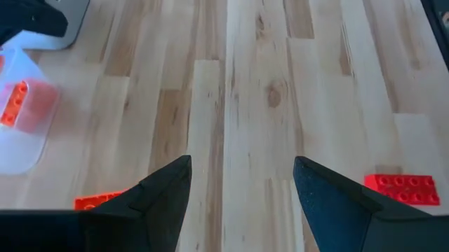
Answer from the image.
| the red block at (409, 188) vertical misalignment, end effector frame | 8.7 centimeters down |
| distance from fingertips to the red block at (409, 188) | 23.1 centimeters |
